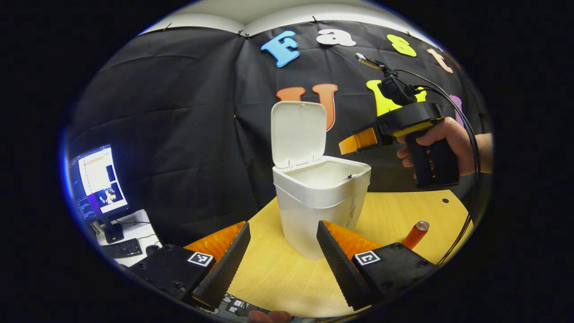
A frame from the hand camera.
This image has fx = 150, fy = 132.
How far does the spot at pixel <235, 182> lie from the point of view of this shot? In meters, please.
0.817 meters.
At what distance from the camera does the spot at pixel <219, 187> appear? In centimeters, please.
75.8 centimeters.
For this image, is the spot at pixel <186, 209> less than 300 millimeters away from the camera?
No.
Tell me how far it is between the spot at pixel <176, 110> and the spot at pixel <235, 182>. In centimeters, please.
58.2 centimeters.
